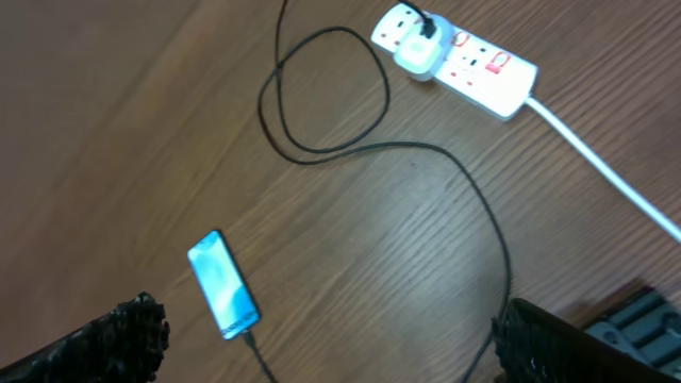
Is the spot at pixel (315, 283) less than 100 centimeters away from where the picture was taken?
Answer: Yes.
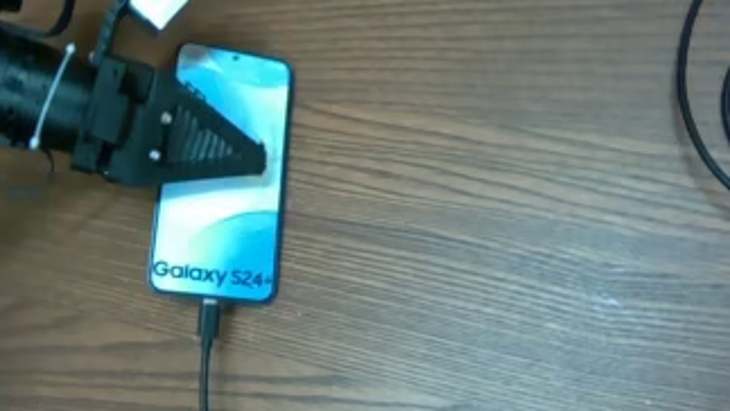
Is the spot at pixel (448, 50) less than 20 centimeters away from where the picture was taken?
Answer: No.
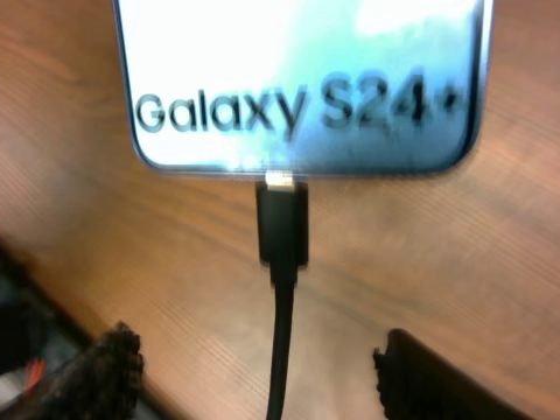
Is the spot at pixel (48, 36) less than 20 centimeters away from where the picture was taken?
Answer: No.
